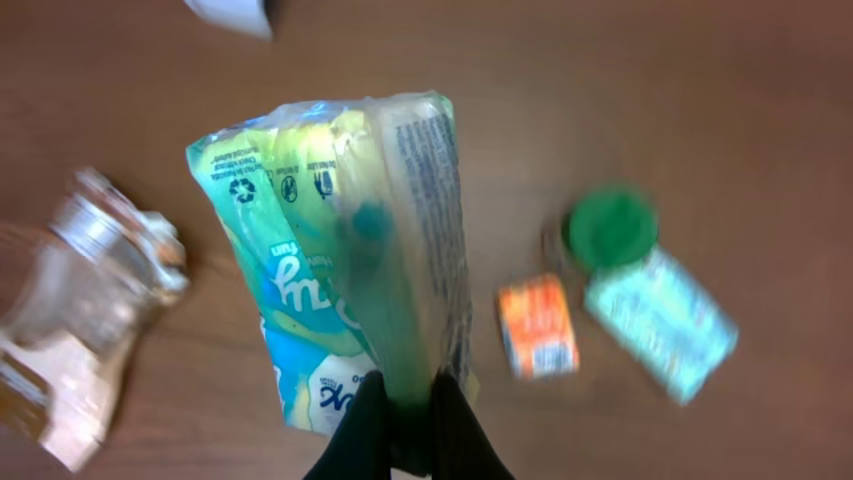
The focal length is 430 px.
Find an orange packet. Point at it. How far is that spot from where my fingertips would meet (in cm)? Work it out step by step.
Where the fingertips would meet: pixel (421, 396), depth ≈ 9.5 cm
Orange packet: pixel (531, 300), depth ≈ 37.0 cm
Ahead = object depth − fingertip depth = 37.0 − 9.5 = 27.5 cm
Right of the fingertips ≈ 9.3 cm
Down from the fingertips ≈ 1.9 cm
Straight-line distance = √(ahead² + right² + down²) = √(27.5² + 9.3² + 1.9²) = 29.1 cm
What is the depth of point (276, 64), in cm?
42.7
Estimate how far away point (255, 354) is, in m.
0.401
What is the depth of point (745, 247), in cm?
39.4
